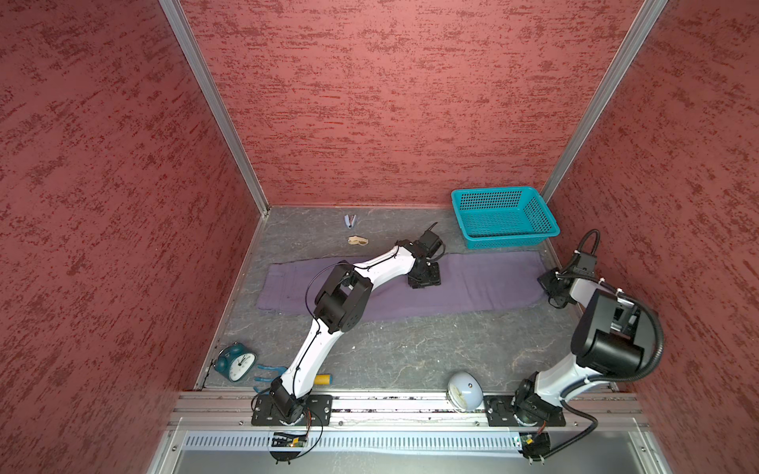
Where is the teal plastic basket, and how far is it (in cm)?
(503, 215), 121.4 cm
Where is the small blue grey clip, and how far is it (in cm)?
(349, 219), 117.1 cm
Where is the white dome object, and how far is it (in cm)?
(463, 388), 71.6 cm
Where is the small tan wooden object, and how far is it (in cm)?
(354, 239), 110.4 cm
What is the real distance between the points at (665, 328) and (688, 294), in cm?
10.5
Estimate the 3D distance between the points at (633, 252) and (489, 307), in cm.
42.1
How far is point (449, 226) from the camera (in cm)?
117.8
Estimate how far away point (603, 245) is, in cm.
90.4
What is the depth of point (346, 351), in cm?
85.7
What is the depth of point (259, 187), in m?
1.189
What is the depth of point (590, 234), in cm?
78.2
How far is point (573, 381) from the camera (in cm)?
55.5
